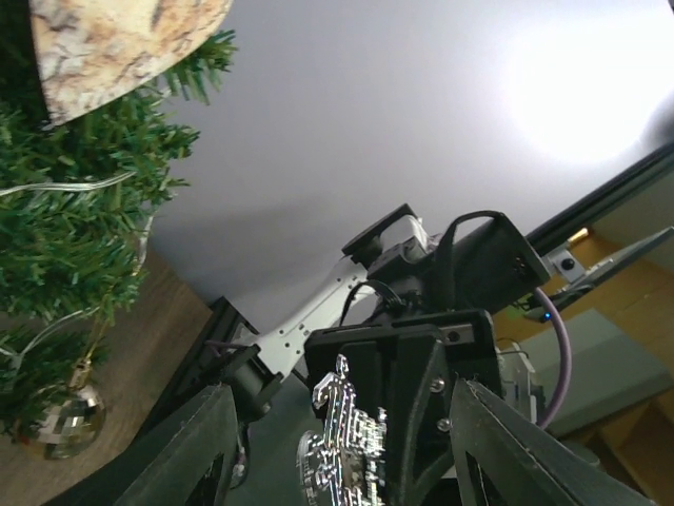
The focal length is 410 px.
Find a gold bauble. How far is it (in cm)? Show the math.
Position in the image: (68, 426)
Endpoints: (51, 406), (79, 453)
Span in the image = √((79 − 51)² + (453 − 406)²) = 55 px
Actual span ≈ 2.8 cm
Depth = focal length × actual span ÷ span in the image = 410 × 2.8 ÷ 55 = 20.9 cm
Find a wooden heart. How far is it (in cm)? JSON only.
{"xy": [99, 47], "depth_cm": 12.3}
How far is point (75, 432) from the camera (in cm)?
19.9
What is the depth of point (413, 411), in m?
0.165
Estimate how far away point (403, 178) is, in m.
0.763
